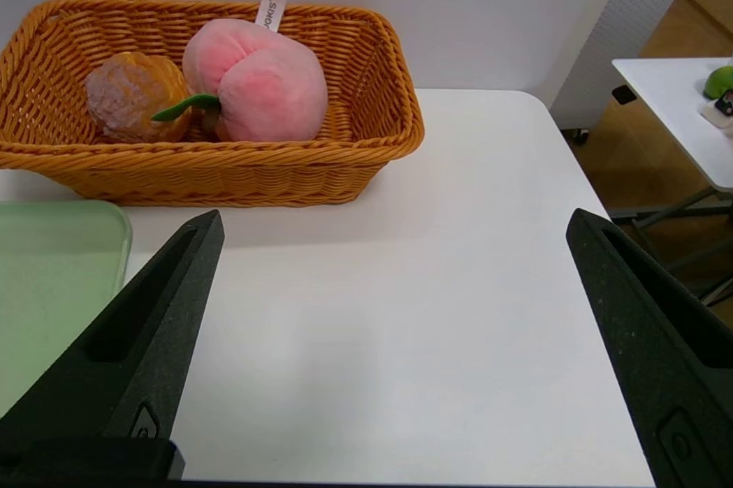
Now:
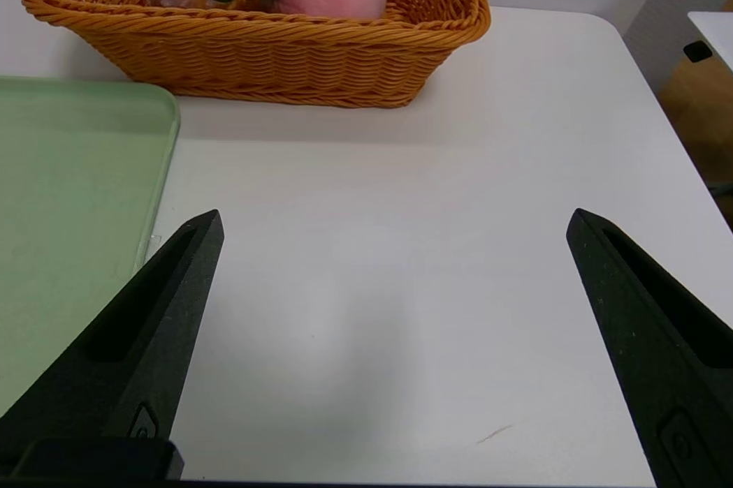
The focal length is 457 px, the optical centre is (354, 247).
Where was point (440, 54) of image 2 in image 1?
[380, 165]
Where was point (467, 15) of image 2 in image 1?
[402, 127]
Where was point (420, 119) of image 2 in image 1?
[368, 212]
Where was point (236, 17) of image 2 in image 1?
[181, 149]
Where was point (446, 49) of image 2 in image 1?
[385, 162]
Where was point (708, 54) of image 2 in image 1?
[633, 97]
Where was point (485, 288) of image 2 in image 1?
[437, 389]
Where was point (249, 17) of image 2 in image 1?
[194, 148]
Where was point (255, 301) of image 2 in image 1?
[215, 427]
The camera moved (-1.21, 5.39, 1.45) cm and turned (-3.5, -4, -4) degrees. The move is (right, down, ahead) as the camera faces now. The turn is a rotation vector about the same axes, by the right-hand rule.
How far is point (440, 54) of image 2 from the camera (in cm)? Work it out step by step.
Same point in image 1: (380, 165)
Lens distortion: small
Without the rotation = (380, 165) rotated by (3.5, 4, 4) degrees = (419, 138)
Parallax in y = 138 - 54 = 84 px
Pixels from centre = 138 - 247 = -109 px
Depth = (focal length · move down - pixels from centre · move ahead) / parallax = (457 · 5.39 - (-109) · 1.45) / 84 = (2463.23 - (-158.05)) / 84 = 2621.28 / 84 = 31.2 cm
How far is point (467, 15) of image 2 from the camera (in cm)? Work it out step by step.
Same point in image 1: (402, 127)
Lens distortion: small
Without the rotation = (402, 127) rotated by (3.5, 4, 4) degrees = (445, 100)
Parallax in y = 100 - 15 = 85 px
Pixels from centre = 100 - 247 = -147 px
Depth = (focal length · move down - pixels from centre · move ahead) / parallax = (457 · 5.39 - (-147) · 1.45) / 85 = (2463.23 - (-213.15)) / 85 = 2676.38 / 85 = 31.5 cm
